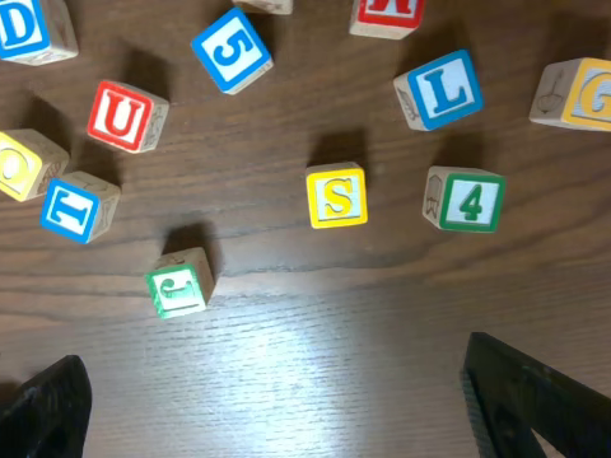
Prompt: The yellow cube at column 335, row 182 wider than 6.8 centimeters? Answer yes or no.
Response: No.

Prompt: For the yellow cube at column 335, row 182, the stationary target, which direction must the red-faced cube at column 129, row 113 be moved horizontally in the image?
Response: Right.

Prompt: Going by the image alone, is the red-faced cube at column 129, row 113 on the right or the left of the green-faced cube at column 465, row 190?
Response: Left.

Prompt: is the red-faced cube at column 129, row 113 down or up from the yellow cube at column 335, row 182 in the frame
Response: Up.

Prompt: quick one: in the image, would the red-faced cube at column 129, row 113 go down or up to get to the green-faced cube at column 465, row 190?
Response: Down.

